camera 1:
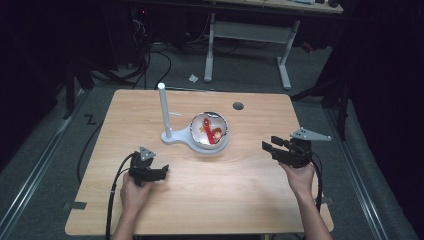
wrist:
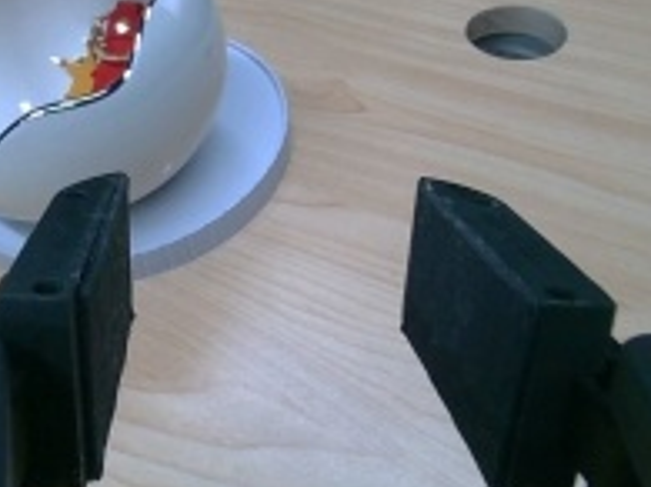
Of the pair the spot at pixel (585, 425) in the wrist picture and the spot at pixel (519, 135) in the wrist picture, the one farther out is the spot at pixel (519, 135) in the wrist picture.
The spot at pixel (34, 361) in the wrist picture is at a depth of 7.1 cm.
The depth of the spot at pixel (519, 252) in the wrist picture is 8.7 cm.
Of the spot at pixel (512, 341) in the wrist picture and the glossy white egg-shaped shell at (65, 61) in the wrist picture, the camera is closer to the spot at pixel (512, 341) in the wrist picture.
